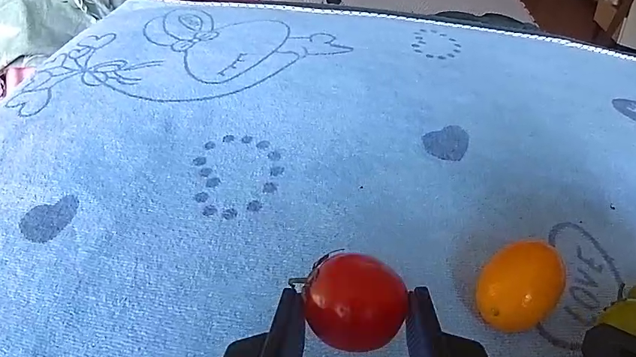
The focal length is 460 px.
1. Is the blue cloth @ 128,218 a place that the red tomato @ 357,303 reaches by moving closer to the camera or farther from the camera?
farther
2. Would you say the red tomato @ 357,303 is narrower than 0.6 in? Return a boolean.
False
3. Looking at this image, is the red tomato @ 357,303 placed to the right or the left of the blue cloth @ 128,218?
right
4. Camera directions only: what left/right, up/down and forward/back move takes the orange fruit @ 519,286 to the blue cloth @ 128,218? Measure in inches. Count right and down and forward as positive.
[-7.1, -0.9, 1.4]
